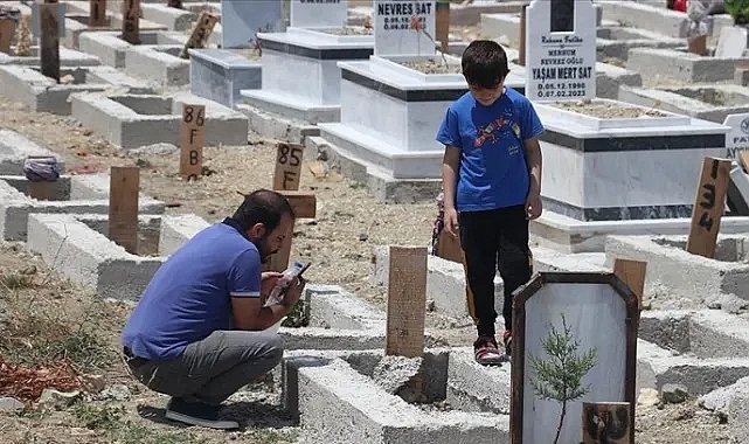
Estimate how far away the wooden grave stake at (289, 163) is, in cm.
1225.8
